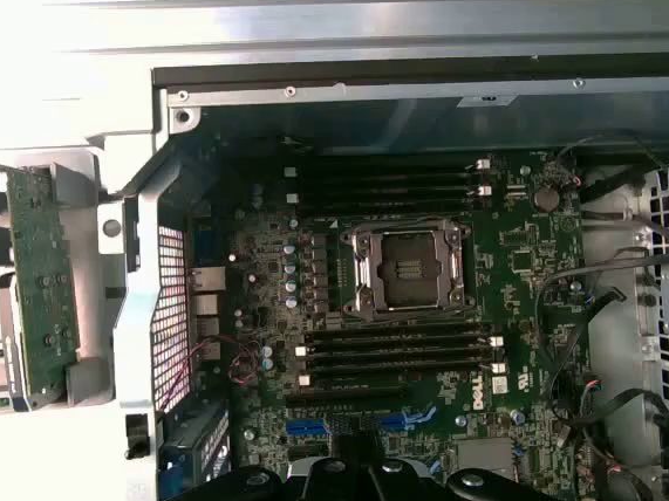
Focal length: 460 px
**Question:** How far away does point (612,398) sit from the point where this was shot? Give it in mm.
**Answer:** 373 mm

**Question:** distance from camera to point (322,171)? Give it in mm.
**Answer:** 360 mm

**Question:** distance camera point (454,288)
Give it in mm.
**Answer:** 358 mm

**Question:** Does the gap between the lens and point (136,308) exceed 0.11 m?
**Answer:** yes

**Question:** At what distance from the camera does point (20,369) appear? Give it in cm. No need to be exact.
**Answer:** 29 cm

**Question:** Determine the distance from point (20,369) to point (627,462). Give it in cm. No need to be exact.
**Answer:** 45 cm

